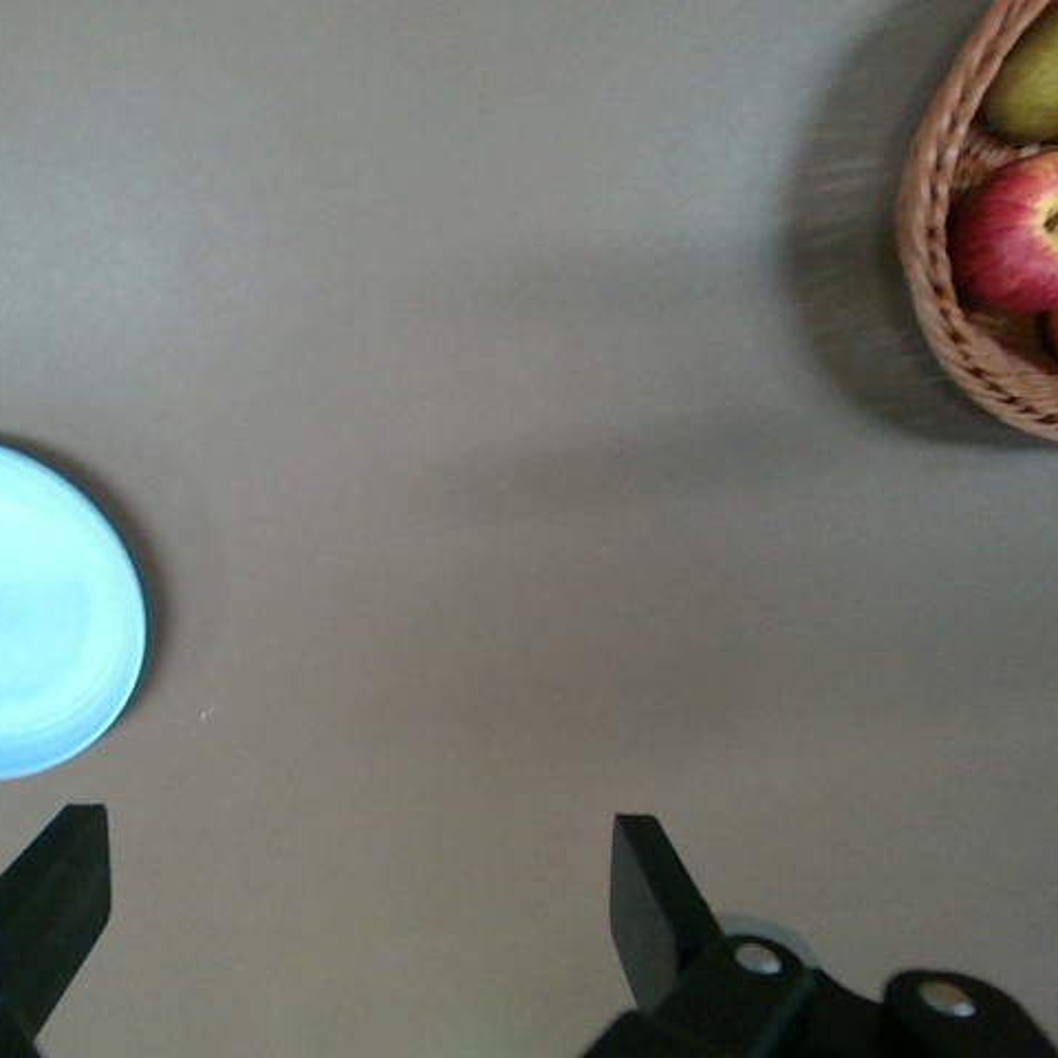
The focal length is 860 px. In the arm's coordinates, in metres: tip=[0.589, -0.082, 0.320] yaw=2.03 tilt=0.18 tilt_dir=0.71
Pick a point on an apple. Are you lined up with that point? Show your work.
Apple: pixel (1032, 232)
Where the gripper would land: (368, 501)
Error right in the picture ≈ 0.306 m
Error up in the picture ≈ 0.131 m
Picture right, in the arm's axes = (cos(yaw), sin(yaw)) = (cos(2.03), sin(2.03)) = (-0.443, 0.896)
Picture up, in the arm's axes = (-sin(yaw), cos(yaw)) = (-0.896, -0.443)
Move = error right · picture right + error up · picture up = 0.306 · (-0.443, 0.896) + 0.131 · (-0.896, -0.443) = (-0.253, 0.216) m
Target = tip + move = (0.589, -0.082) + (-0.253, 0.216) = (0.336, 0.134) m
Distance to move = √((-0.253)² + 0.216²) = 0.333 m
Lined up (within 0.02 m)? 0.333 ≥ 0.02, so no
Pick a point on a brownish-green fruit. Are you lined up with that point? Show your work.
Brownish-green fruit: pixel (1052, 82)
Where the gripper would land: (368, 501)
Error right in the picture ≈ 0.308 m
Error up in the picture ≈ 0.194 m
Picture right, in the arm's axes = (cos(yaw), sin(yaw)) = (cos(2.03), sin(2.03)) = (-0.443, 0.896)
Picture up, in the arm's axes = (-sin(yaw), cos(yaw)) = (-0.896, -0.443)
Move = error right · picture right + error up · picture up = 0.308 · (-0.443, 0.896) + 0.194 · (-0.896, -0.443) = (-0.310, 0.190) m
Target = tip + move = (0.589, -0.082) + (-0.310, 0.190) = (0.279, 0.108) m
Distance to move = √((-0.310)² + 0.190²) = 0.364 m
Lined up (within 0.02 m)? 0.364 ≥ 0.02, so no
